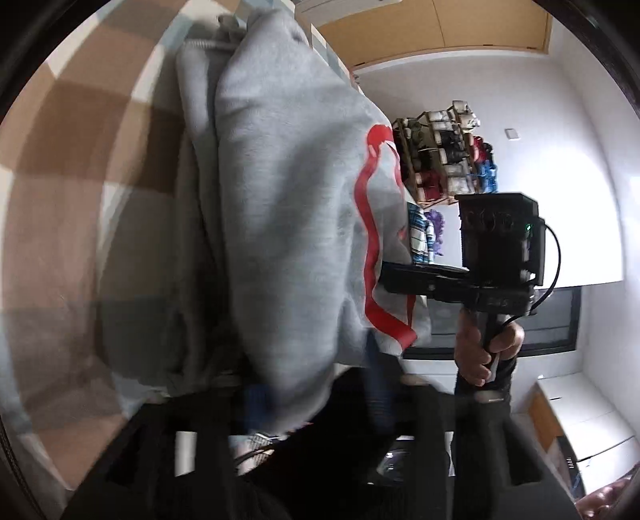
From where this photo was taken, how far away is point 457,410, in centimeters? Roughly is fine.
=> Depth: 7 centimeters.
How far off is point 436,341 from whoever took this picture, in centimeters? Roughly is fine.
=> Around 207 centimeters.
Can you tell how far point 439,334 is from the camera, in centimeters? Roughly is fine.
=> The camera is 205 centimeters from point 439,334.
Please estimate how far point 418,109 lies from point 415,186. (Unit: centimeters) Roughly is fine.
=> Roughly 72 centimeters.
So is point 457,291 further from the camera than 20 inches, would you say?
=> no
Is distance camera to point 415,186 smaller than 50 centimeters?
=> no
